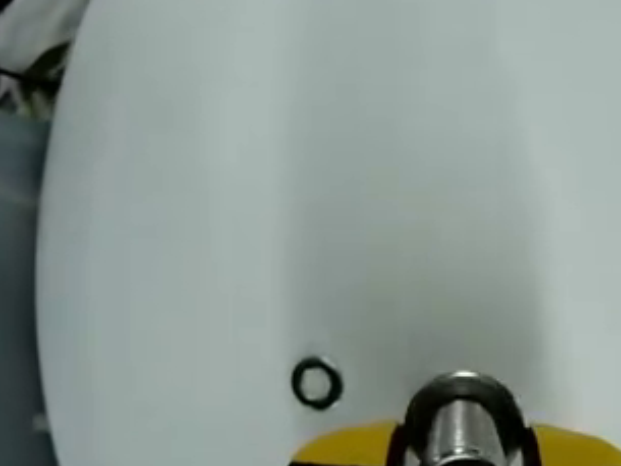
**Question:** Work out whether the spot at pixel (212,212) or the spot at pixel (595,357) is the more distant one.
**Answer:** the spot at pixel (212,212)

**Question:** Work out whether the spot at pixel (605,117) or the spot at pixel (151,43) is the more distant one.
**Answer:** the spot at pixel (151,43)

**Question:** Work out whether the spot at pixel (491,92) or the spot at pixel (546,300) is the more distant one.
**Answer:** the spot at pixel (491,92)

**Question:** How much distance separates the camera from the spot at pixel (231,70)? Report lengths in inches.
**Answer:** around 7.5 in

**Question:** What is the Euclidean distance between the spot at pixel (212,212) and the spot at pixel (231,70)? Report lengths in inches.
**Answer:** around 2.7 in

